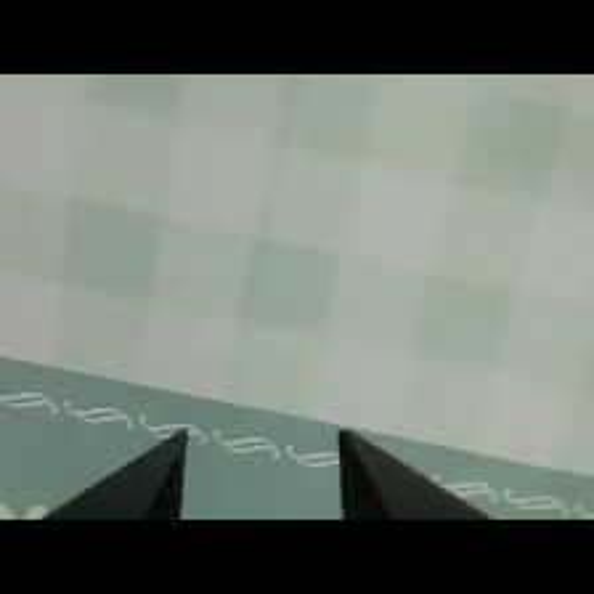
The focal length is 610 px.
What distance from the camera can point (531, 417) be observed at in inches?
11.77

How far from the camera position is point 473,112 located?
266mm

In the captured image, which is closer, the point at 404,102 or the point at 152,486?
the point at 152,486

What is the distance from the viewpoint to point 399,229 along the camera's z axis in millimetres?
278

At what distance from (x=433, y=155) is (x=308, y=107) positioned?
5.9 centimetres

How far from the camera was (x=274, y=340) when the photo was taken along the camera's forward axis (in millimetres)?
290

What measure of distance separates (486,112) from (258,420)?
0.175 meters

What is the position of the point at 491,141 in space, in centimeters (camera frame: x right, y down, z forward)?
(10.3, -8.3, 26.9)

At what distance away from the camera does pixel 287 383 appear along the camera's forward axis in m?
0.294

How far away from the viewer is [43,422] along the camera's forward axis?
0.299 meters

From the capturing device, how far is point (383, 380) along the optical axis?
0.294 meters

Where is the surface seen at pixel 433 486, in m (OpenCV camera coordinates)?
(0.043, 0.039, 0.150)

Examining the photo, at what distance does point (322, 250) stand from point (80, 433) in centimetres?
14.8

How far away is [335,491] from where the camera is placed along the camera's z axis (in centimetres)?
30.8

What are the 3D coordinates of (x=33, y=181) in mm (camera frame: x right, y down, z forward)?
(-100, -66, 272)

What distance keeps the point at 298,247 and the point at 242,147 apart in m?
0.051

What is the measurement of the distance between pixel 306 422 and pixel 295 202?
0.350 ft

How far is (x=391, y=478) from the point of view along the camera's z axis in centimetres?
15.5

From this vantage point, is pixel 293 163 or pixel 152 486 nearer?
pixel 152 486

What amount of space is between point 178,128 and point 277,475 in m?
0.172
